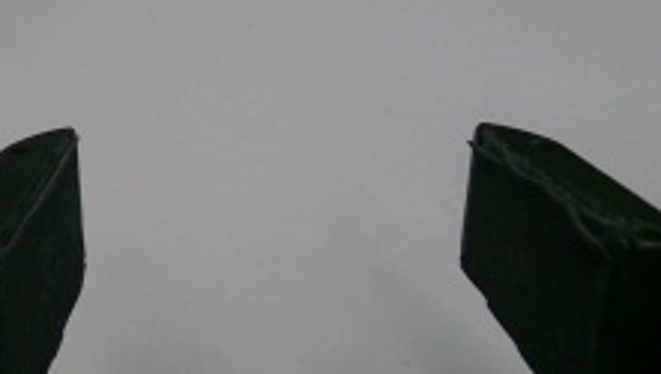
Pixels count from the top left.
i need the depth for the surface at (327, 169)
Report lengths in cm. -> About 21.8 centimeters.
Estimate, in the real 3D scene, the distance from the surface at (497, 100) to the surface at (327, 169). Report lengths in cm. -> About 7.8 centimeters.
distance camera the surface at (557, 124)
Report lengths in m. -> About 0.248 meters.
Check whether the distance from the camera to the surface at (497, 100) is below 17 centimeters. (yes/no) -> No.
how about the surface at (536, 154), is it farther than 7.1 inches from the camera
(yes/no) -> No.
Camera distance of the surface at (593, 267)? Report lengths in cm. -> About 7.7 centimeters.
